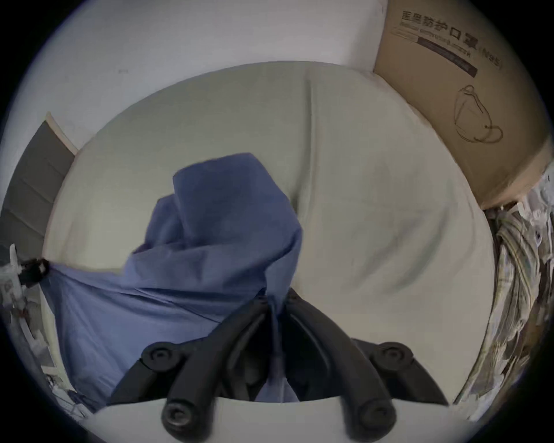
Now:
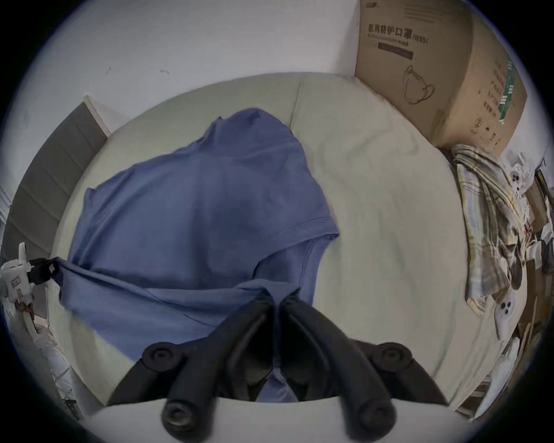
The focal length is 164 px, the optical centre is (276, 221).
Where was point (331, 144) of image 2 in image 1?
[378, 276]
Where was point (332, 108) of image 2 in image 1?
[371, 151]
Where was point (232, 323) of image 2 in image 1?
on the gripper
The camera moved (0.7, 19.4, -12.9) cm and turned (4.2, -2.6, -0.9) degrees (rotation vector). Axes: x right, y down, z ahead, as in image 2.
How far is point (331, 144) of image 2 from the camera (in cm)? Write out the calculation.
In image 1: (378, 276)
Lens distortion: too large to triangulate
Depth by eye ≈ 24.9 cm
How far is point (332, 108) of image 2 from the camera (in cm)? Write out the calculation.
In image 1: (371, 151)
Lens distortion: too large to triangulate
Depth by eye ≈ 32.0 cm
